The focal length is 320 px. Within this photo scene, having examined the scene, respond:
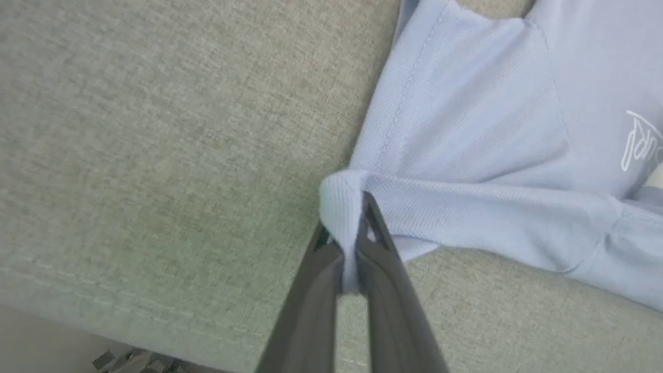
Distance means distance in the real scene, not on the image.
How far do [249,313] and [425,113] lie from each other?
3.90 inches

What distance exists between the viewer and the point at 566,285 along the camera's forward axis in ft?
0.501

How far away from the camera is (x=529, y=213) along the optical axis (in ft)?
0.410

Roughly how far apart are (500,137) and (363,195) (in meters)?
0.079

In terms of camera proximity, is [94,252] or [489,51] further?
[489,51]

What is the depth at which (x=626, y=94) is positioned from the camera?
0.545ft

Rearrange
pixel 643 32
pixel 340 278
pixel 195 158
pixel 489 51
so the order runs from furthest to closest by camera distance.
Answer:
pixel 643 32 → pixel 489 51 → pixel 195 158 → pixel 340 278

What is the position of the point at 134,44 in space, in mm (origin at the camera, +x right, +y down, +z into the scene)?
(-59, -43, 94)

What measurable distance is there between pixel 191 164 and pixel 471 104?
10.8 centimetres

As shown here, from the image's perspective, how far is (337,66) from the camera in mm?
113

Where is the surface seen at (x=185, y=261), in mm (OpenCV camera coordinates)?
(-47, 24, 103)

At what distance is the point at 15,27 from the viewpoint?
0.085 metres

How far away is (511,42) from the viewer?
0.135 meters

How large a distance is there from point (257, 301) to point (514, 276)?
0.114 metres

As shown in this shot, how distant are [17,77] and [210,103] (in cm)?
5.2

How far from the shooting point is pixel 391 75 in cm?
11.4

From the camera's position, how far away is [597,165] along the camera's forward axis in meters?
0.153

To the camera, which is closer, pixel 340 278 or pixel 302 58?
pixel 340 278

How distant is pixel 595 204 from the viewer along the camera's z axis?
0.428 feet

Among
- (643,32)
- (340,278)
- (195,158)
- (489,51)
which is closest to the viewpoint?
(340,278)

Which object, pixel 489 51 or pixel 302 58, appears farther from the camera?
pixel 489 51

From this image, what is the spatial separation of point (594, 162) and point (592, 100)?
33 mm

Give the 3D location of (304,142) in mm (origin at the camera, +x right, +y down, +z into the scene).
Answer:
(-9, -15, 110)
